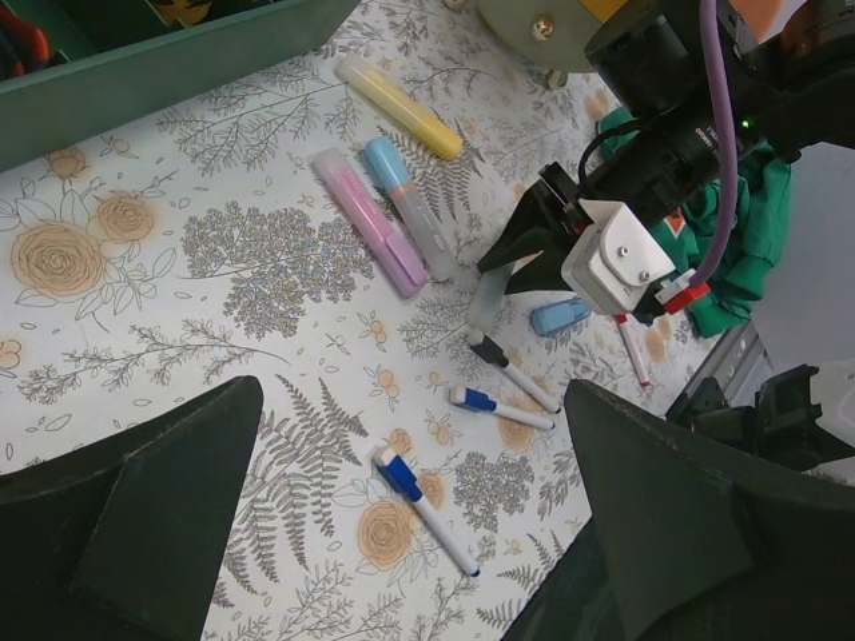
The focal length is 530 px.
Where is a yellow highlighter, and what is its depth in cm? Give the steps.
Position in the image: (400, 108)
Endpoints: (342, 60), (459, 154)
Size in the image = √((459 − 342)² + (154 − 60)²) = 150 px
True size ≈ 11.8 cm
Depth = focal length × true size / size in the image = 530 × 11.8 / 150 = 41.7 cm
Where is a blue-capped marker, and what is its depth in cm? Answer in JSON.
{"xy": [437, 522], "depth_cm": 34.2}
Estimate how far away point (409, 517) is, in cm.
34.1
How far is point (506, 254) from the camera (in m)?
0.402
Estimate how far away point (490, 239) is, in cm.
46.6
